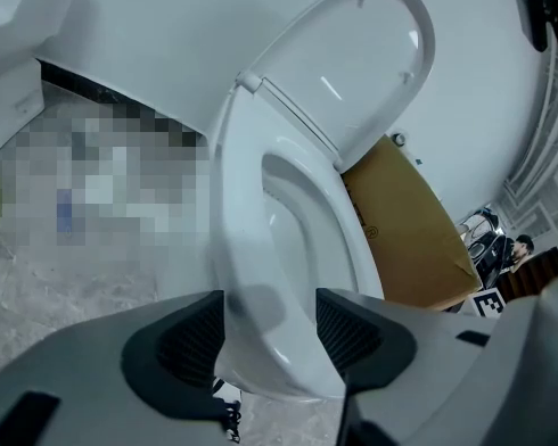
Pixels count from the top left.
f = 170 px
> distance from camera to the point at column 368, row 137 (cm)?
Maybe 44.5 centimeters.
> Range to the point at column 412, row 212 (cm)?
Depth: 37.0 centimeters.
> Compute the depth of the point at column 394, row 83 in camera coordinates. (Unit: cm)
35.2 centimeters, roughly.
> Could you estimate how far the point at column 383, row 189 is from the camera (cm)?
Maybe 43.6 centimeters.
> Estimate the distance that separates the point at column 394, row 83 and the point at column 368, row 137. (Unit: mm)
183 millimeters
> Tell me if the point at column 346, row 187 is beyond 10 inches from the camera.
Yep
